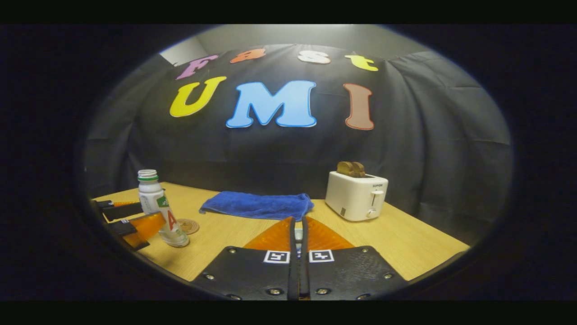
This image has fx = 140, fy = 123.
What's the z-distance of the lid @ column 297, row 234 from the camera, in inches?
4.1
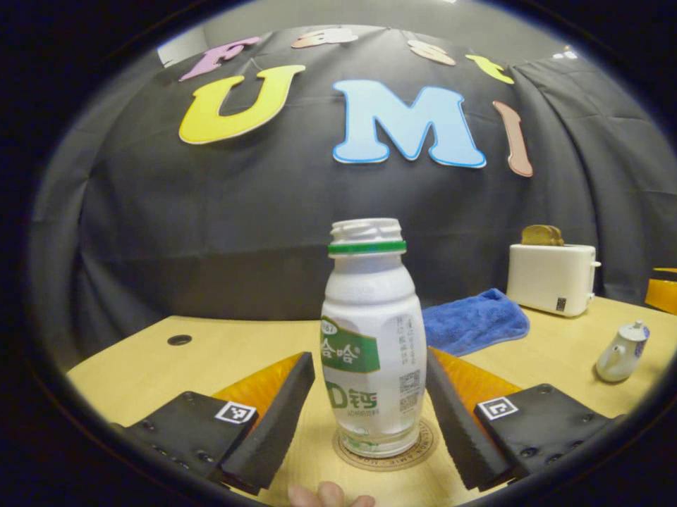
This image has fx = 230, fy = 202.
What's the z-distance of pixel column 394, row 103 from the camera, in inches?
17.0
